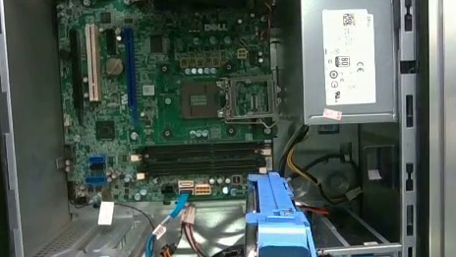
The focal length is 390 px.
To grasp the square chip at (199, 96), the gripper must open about 4.3 cm.
